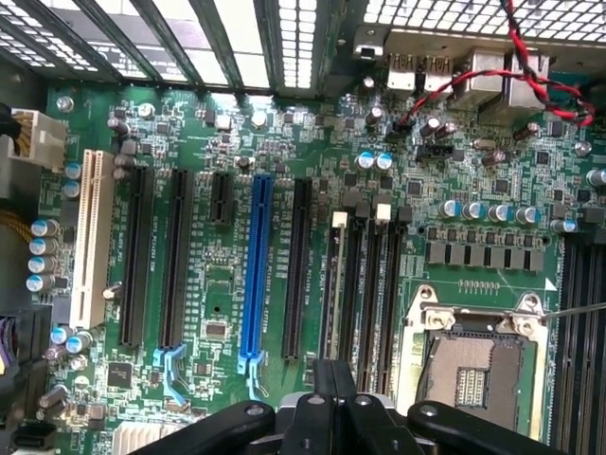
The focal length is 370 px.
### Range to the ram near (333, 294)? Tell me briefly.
The ram near (333, 294) sits about 7.6 inches away.

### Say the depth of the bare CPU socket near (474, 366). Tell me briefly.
I'd say 7.6 inches.

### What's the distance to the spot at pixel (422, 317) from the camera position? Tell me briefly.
7.6 inches.

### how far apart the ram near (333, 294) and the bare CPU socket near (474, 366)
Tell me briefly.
roughly 3.3 inches

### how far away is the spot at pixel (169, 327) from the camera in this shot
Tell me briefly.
I'd estimate 7.2 inches.

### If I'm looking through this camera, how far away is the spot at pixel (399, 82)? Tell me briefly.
7.0 inches.

